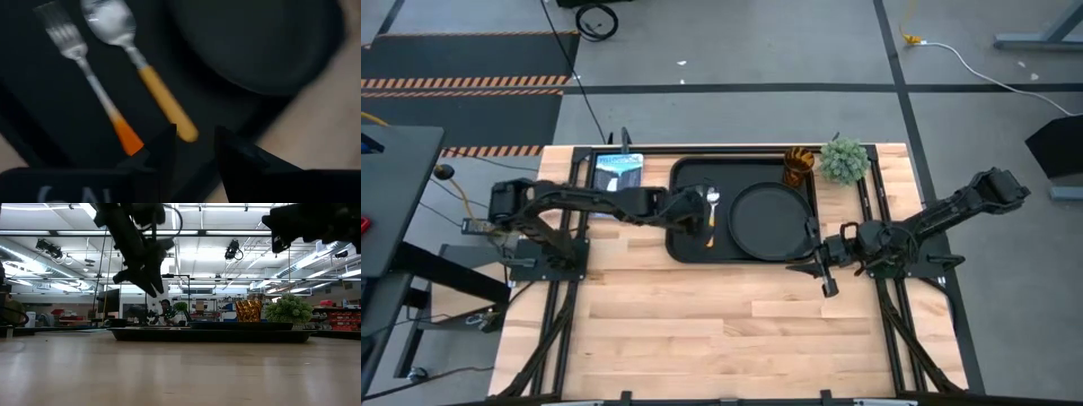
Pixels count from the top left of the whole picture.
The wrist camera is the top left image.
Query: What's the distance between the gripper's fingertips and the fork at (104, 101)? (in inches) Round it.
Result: That's about 4 inches.
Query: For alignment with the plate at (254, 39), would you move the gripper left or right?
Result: It's right for the plate at (254, 39).
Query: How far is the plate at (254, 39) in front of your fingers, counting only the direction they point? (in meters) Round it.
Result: The plate at (254, 39) is 0.16 meters ahead.
